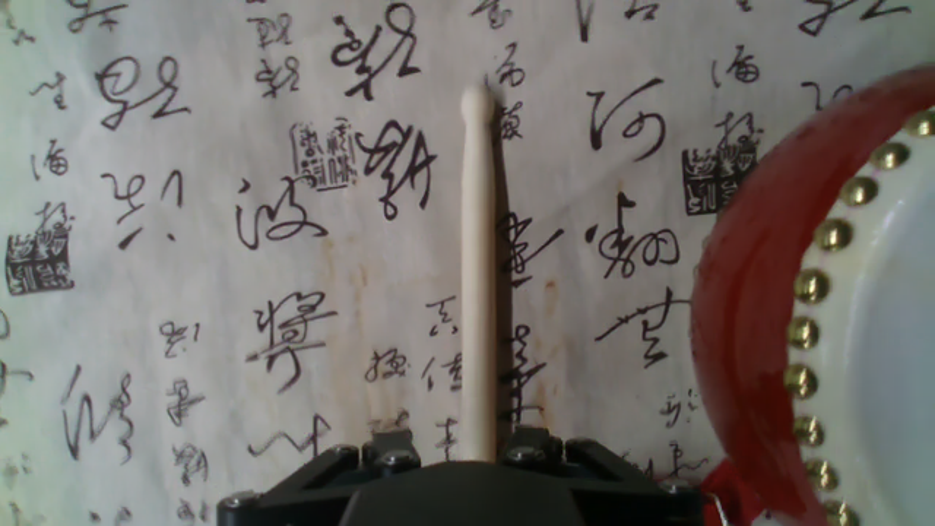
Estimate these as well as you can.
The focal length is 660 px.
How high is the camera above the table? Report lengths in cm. It's 28.8 centimetres up.
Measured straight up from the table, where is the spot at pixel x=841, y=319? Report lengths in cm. Its height is 11.3 centimetres.
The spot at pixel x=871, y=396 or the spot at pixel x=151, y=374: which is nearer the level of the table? The spot at pixel x=151, y=374 is lower.
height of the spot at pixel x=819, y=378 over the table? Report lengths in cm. Its height is 11.1 centimetres.
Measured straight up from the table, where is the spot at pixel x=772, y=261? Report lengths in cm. Its height is 9.1 centimetres.
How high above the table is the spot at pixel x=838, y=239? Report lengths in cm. It's 10.9 centimetres up.
